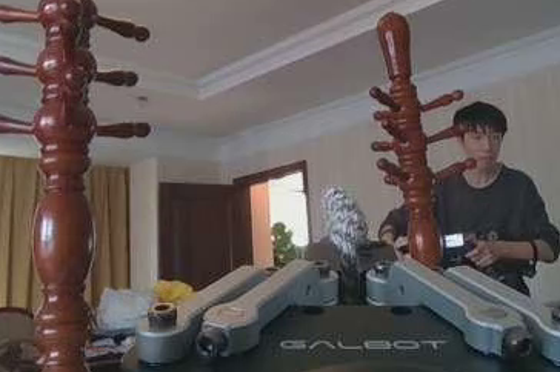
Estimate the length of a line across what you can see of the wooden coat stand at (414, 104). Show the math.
Real size ≈ 63.5 cm
Opposite edges: (398, 14), (441, 256)
Apparent size = √((441 - 398)² + (256 - 14)²) = 246 px
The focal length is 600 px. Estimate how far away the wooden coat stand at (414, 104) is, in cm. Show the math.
Distance from the camera = focal length × real size / apparent size = 600 × 63.5 / 246 = 154.9 cm
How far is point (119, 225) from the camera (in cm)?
545.2
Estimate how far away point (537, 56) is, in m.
3.856
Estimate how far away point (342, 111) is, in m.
4.917
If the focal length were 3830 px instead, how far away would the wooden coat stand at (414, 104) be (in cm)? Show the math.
Distance from the camera = focal length × real size / apparent size = 3830 × 63.5 / 246 = 988.6 cm
